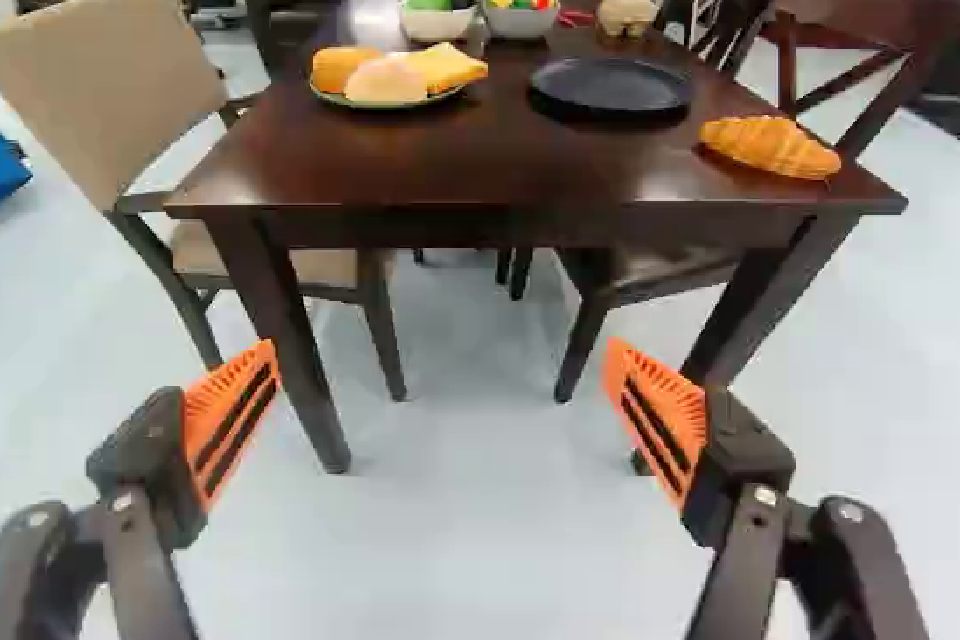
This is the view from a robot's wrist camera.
Operator: Which way, right or left, should the robot turn its wrist to bring the golden croissant located at (768, 142) to the middle of the picture? Answer in JSON.
Robot: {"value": "right"}
Operator: If the image is split into two equal columns numbered 0 and 1 from the right, which holds the golden croissant located at (768, 142), column 1 or column 0? Answer in JSON.
Robot: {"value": "column 0"}
